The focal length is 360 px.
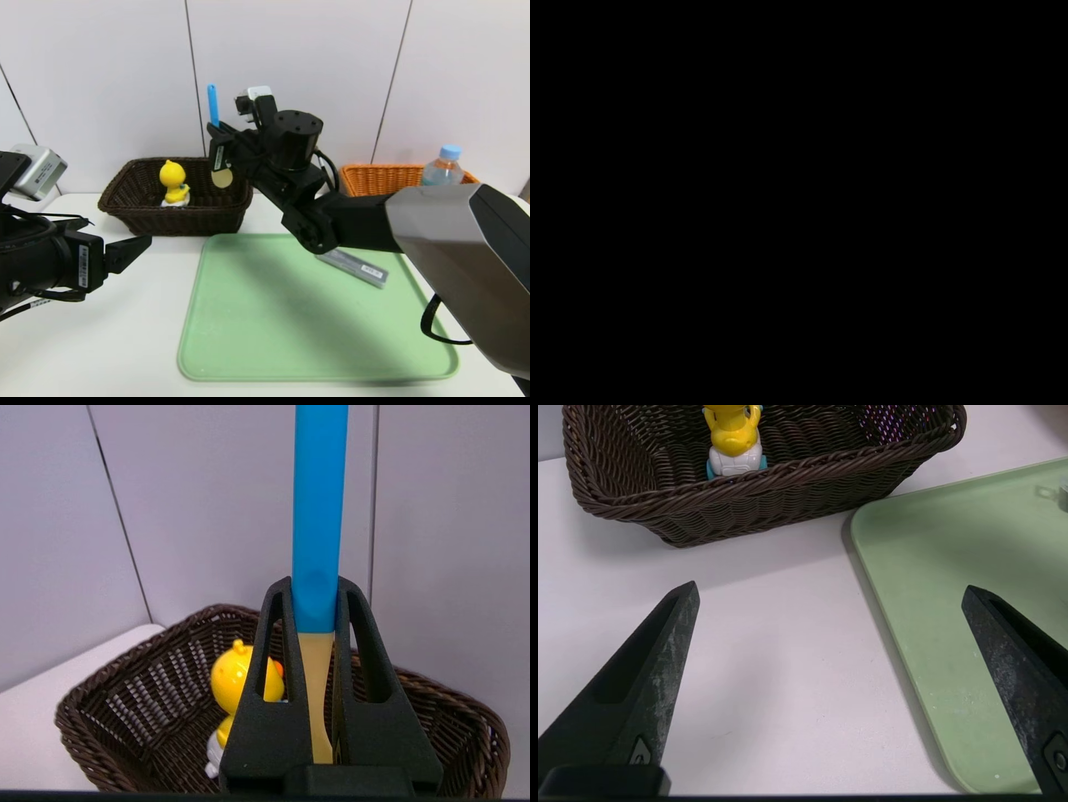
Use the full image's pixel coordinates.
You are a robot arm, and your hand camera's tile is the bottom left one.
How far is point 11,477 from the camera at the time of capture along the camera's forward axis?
0.433 m

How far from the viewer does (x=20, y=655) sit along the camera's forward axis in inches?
19.38

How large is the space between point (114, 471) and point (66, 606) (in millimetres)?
201

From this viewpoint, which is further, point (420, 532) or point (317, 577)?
point (420, 532)

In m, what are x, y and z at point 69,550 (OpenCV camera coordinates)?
(-0.267, -0.073, 0.499)

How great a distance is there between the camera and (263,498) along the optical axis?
1.044 feet

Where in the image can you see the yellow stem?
(316, 677)

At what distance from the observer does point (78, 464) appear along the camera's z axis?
47.9cm

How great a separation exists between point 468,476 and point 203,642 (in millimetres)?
290

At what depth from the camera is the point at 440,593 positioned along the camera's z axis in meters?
0.235

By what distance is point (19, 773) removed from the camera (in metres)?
0.363

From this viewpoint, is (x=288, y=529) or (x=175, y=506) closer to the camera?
(x=288, y=529)

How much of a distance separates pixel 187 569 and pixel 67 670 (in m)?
0.230

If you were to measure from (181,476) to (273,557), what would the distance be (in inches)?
5.77

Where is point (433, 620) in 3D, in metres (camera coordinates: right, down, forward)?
(0.118, 0.012, 0.247)

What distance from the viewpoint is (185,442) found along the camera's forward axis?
1.188 ft

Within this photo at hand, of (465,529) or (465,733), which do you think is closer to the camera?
(465,529)

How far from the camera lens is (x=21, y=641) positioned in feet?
1.603
